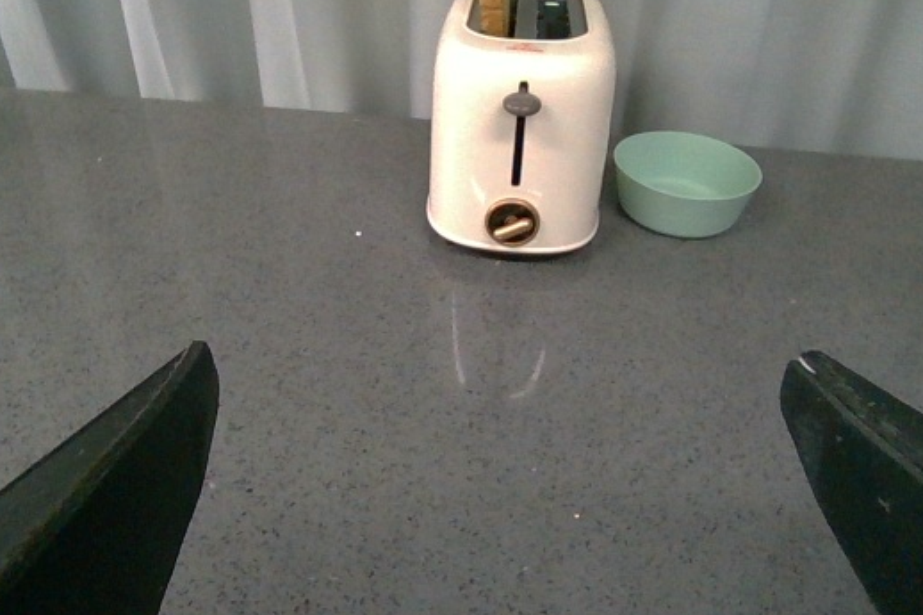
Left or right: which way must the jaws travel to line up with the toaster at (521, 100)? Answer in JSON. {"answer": "right"}
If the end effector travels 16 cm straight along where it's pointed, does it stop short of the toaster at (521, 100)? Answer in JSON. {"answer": true}
